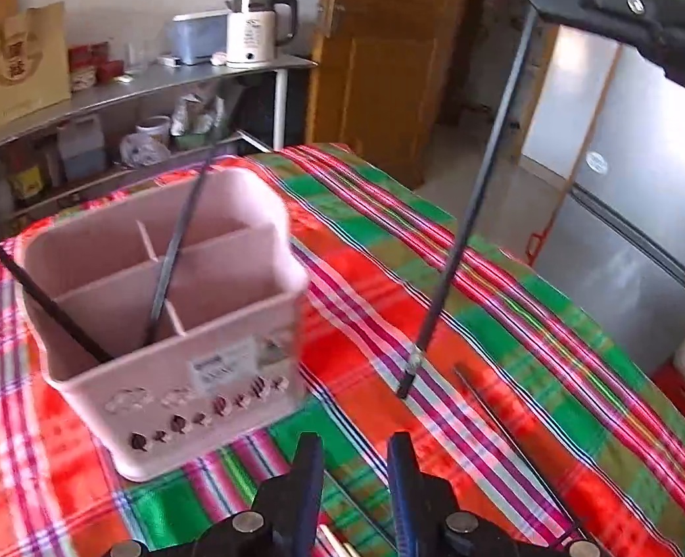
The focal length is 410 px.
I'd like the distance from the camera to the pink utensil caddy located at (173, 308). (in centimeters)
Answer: 20.0 cm
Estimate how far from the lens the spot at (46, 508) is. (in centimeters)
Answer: 18.1 cm
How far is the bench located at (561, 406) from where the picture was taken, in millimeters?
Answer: 294 mm
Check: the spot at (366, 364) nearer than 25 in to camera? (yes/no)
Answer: yes
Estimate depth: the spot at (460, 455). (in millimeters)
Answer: 255 mm
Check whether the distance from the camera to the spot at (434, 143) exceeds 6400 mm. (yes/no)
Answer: no
